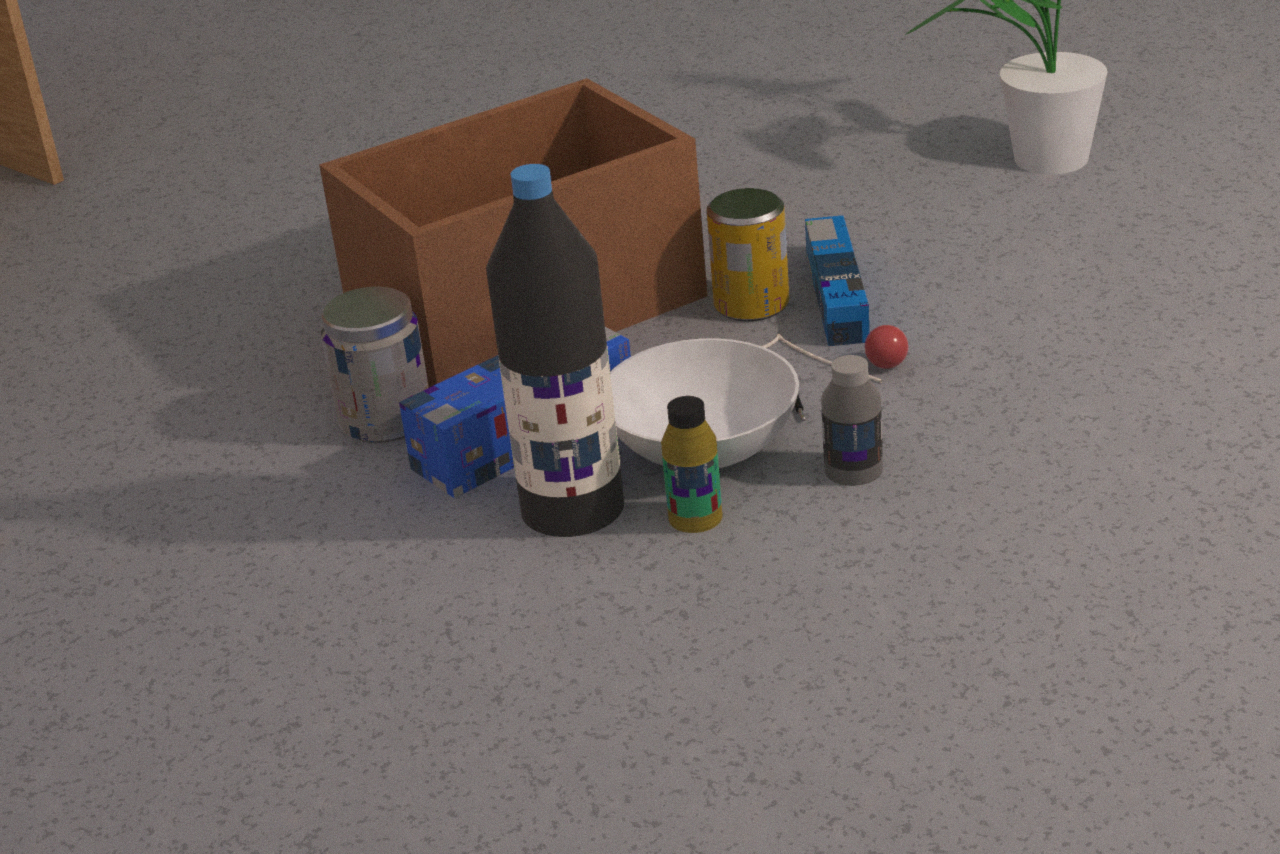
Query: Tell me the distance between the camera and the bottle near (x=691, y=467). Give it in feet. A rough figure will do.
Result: 5 ft
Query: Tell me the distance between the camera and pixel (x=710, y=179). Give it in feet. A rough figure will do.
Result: 7 ft
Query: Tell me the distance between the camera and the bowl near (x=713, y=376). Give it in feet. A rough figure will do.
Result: 6 ft
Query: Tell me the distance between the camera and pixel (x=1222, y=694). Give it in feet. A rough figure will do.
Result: 5 ft
